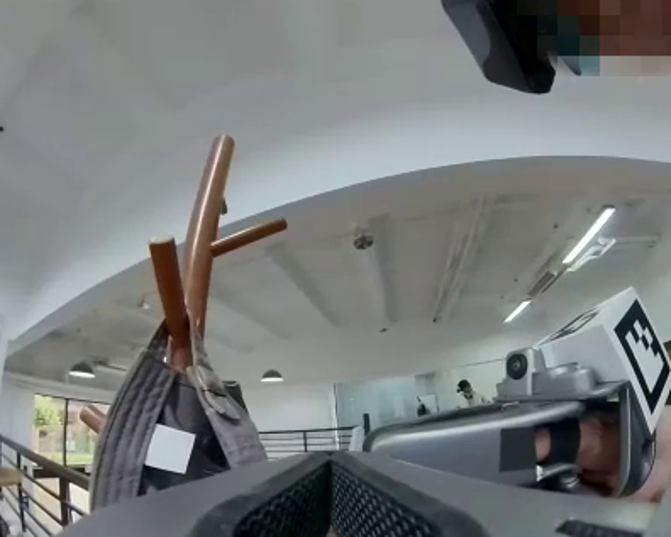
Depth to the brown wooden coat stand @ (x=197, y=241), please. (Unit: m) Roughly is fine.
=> 0.25 meters.
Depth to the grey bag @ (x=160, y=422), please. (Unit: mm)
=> 133 millimeters.
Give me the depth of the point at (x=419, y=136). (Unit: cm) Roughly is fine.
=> 104 centimeters.
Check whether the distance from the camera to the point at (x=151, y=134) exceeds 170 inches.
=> No.
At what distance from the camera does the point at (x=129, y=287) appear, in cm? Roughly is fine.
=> 135 centimeters.
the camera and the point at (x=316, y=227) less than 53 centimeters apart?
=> No.
